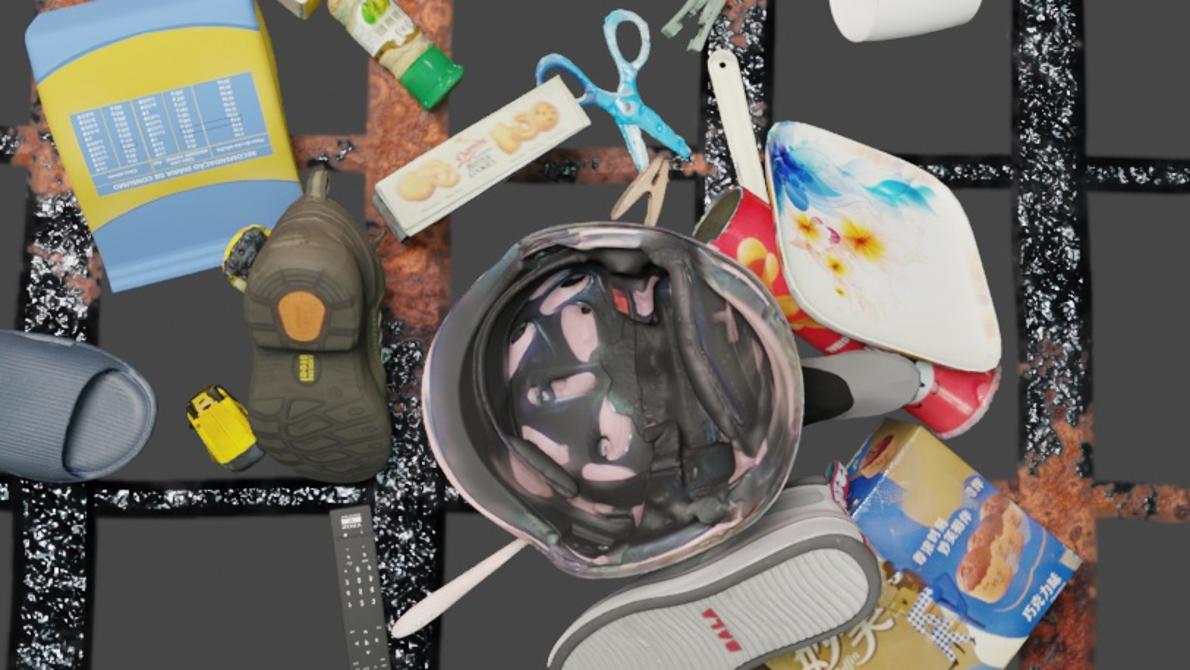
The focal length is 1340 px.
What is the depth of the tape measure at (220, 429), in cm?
94.5
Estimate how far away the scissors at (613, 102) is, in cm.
101.9
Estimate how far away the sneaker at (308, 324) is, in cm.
92.6
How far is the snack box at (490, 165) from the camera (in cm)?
93.7
